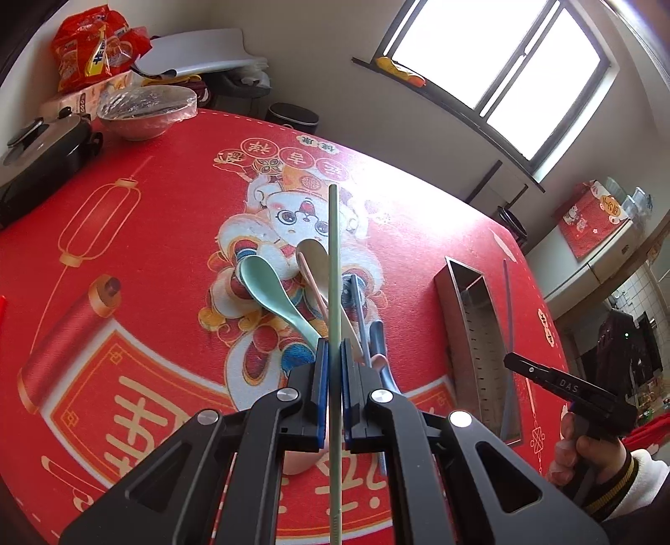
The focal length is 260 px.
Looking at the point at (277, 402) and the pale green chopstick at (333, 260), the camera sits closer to the point at (277, 402).
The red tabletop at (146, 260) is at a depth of 21.8 centimeters.
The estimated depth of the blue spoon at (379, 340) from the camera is 26.4 centimeters.
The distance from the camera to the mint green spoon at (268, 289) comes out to 24.4 centimeters.
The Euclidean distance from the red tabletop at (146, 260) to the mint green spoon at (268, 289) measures 13.7 centimeters.
